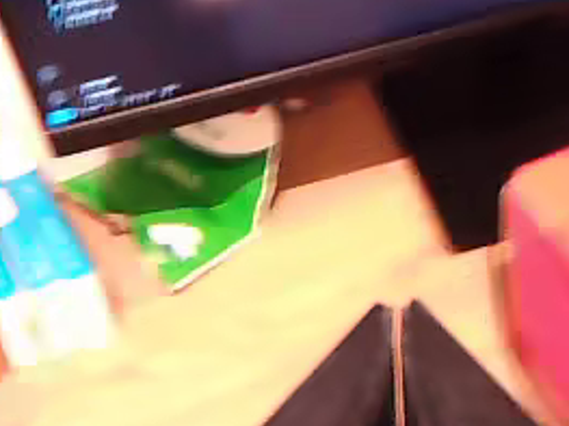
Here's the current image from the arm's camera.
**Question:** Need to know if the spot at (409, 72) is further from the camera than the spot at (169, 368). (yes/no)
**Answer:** yes

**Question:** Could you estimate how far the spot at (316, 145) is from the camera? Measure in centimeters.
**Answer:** 62.4

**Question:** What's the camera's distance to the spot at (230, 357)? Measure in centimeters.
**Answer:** 51.9

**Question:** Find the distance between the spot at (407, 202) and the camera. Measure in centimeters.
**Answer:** 57.5

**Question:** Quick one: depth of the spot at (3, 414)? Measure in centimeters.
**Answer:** 52.0

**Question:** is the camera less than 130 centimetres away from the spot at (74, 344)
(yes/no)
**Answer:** yes

